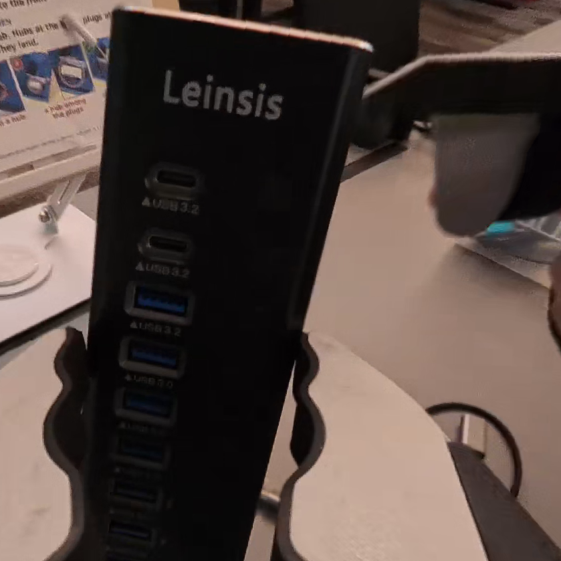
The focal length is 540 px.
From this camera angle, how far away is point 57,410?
0.090 m

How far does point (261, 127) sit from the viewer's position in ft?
0.370

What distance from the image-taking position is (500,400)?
0.458 metres

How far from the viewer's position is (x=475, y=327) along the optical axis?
52.7 centimetres

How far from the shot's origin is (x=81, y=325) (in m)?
0.456

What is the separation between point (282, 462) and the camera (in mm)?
376

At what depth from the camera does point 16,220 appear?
55.1cm
